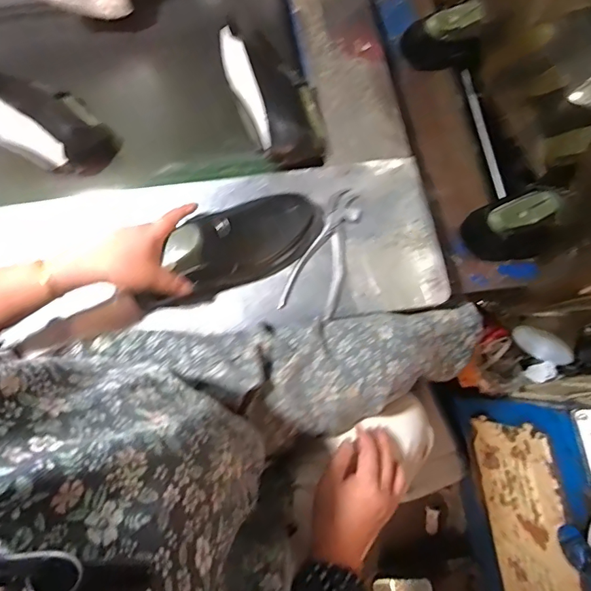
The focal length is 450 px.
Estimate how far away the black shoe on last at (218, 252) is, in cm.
60.0
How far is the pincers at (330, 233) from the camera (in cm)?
63.1
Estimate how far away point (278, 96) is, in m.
0.63
